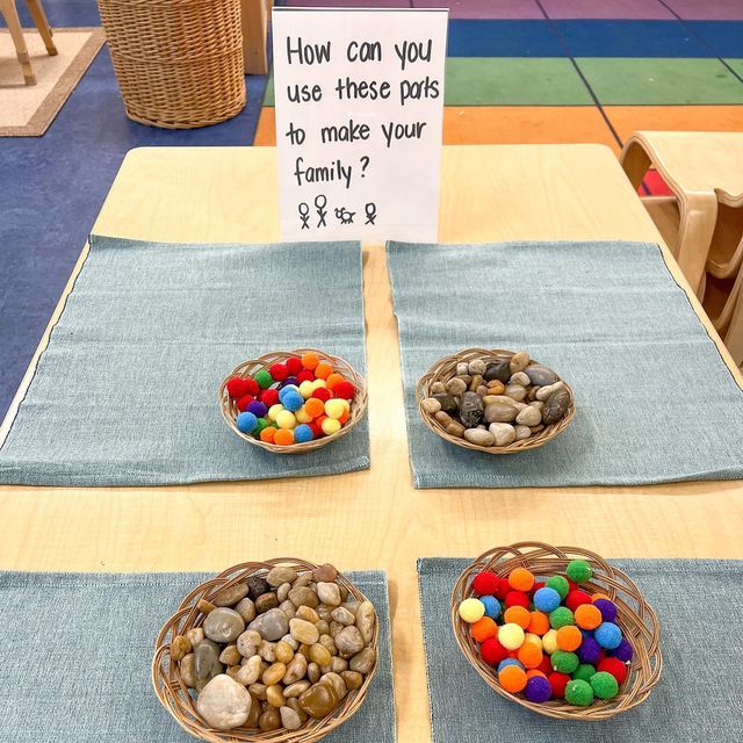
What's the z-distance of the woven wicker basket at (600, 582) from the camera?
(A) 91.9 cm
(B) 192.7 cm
A
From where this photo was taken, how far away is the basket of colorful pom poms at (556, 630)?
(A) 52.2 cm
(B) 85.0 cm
B
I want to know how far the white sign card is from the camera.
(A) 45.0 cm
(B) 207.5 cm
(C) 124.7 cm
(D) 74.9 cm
C
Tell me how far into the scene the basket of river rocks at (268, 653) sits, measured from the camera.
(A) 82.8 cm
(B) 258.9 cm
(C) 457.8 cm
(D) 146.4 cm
A
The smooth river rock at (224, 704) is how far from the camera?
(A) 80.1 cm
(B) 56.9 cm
A
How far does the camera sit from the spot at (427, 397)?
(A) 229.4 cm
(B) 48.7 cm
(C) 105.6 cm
C
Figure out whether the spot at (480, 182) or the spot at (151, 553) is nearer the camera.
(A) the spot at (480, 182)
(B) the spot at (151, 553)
B
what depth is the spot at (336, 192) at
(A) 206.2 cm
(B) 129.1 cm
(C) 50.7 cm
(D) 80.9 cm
B
